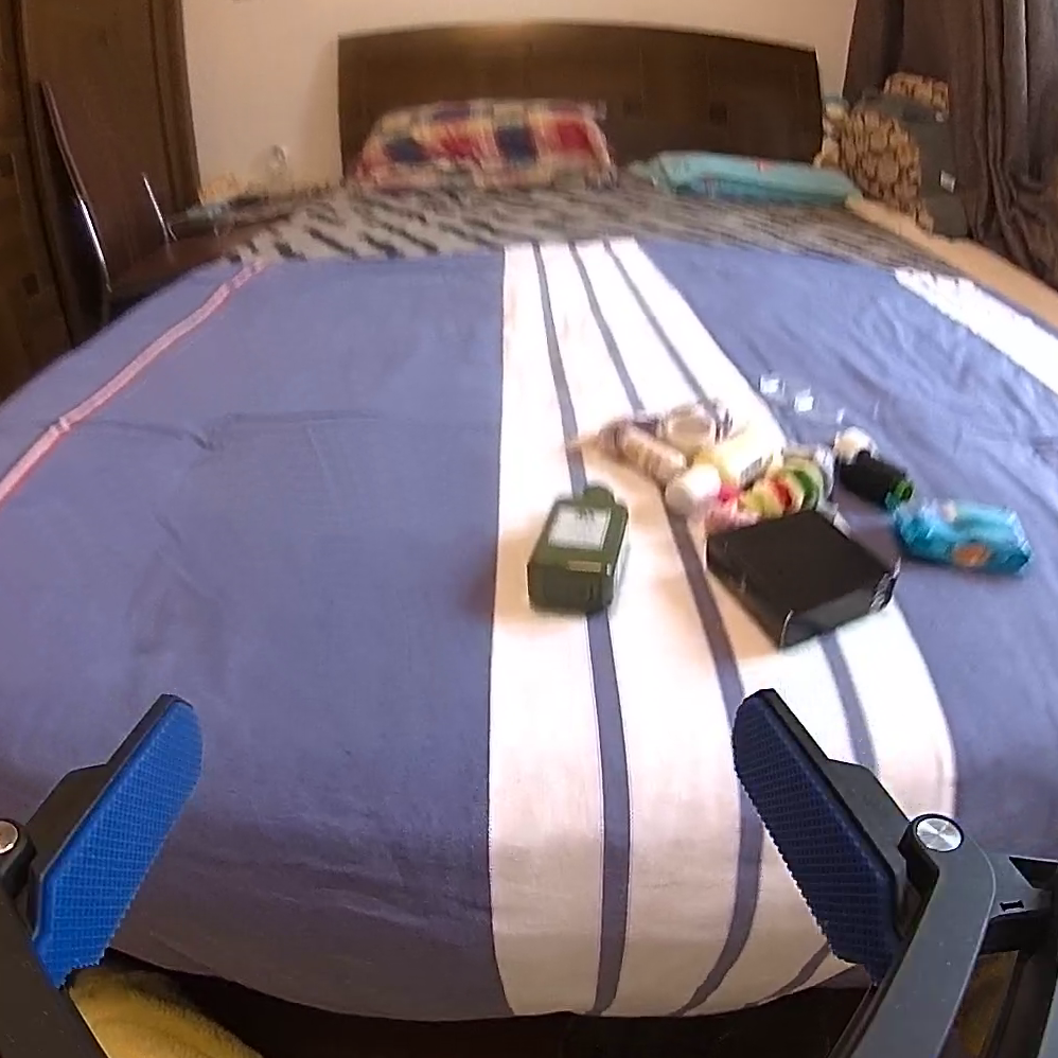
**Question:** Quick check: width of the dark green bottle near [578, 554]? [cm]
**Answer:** Around 4cm

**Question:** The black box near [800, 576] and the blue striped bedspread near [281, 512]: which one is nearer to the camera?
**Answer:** The black box

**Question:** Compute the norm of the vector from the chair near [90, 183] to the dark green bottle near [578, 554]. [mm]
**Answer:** Around 1650mm

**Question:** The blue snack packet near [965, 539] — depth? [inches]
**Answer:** Around 11in

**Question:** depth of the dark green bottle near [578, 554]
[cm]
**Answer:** Around 30cm

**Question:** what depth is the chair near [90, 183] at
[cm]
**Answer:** Around 128cm

